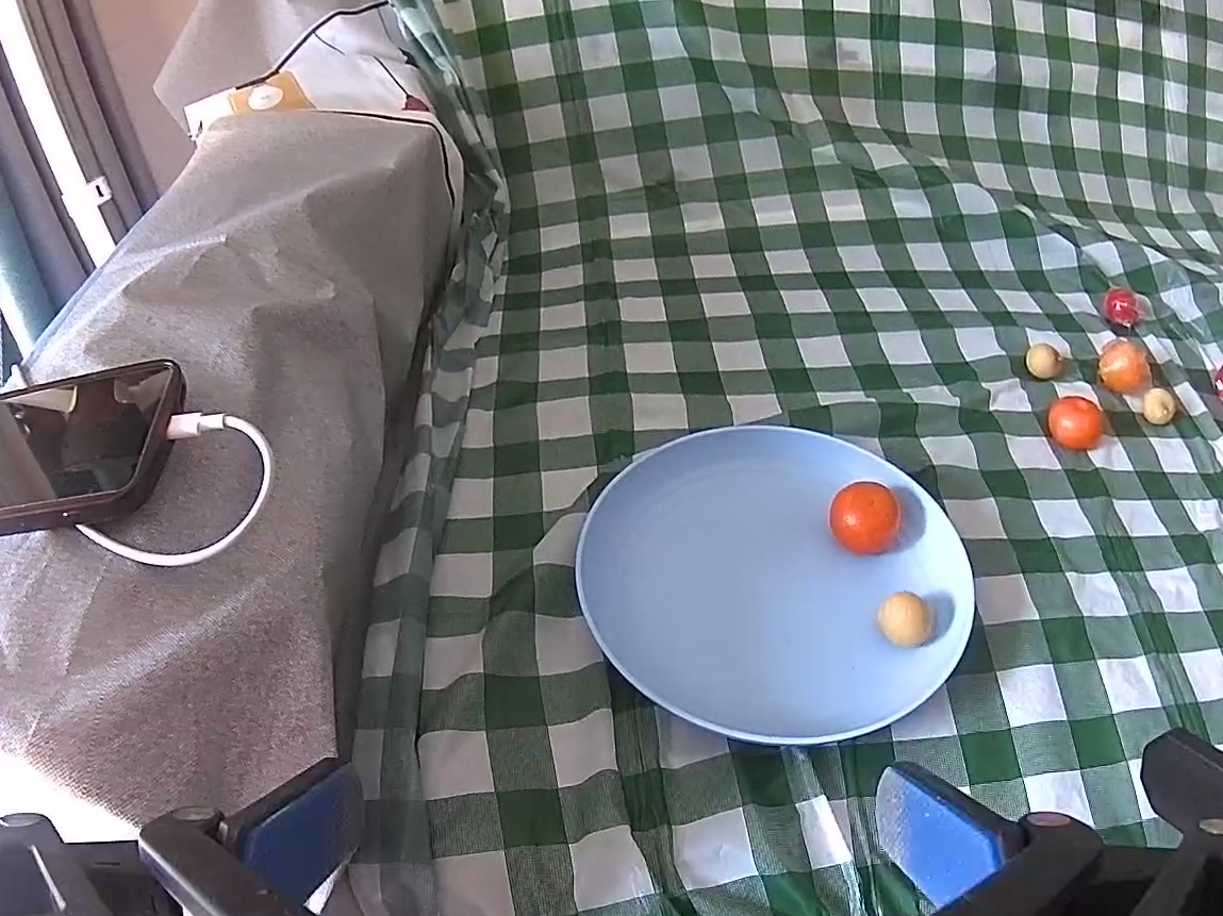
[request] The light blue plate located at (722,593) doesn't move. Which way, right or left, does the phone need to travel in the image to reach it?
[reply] Right
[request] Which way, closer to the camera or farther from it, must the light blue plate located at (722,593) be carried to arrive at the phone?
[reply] Closer
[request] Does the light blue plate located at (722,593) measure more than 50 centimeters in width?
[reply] No
